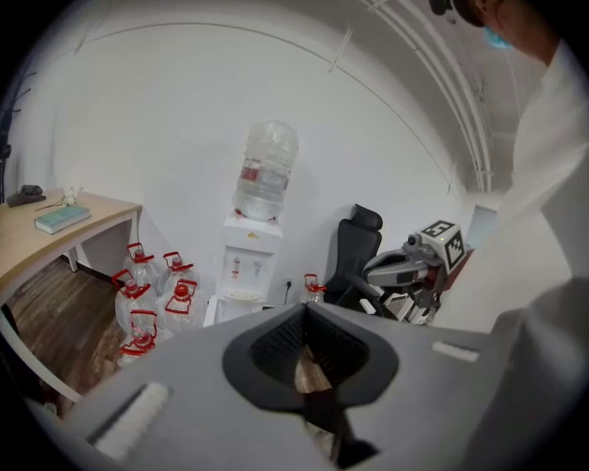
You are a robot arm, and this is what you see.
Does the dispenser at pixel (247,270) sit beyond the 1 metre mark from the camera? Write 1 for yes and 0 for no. 0
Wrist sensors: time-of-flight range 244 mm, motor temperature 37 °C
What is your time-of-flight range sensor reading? My time-of-flight range sensor reads 244 mm.
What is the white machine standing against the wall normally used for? Dispensing drinking water
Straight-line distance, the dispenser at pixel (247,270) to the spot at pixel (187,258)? ~0.493 metres
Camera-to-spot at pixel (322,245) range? ~1.165 metres
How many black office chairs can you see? You can see one black office chair.
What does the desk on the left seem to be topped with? The desktop seems to be made of light-coloured wood.
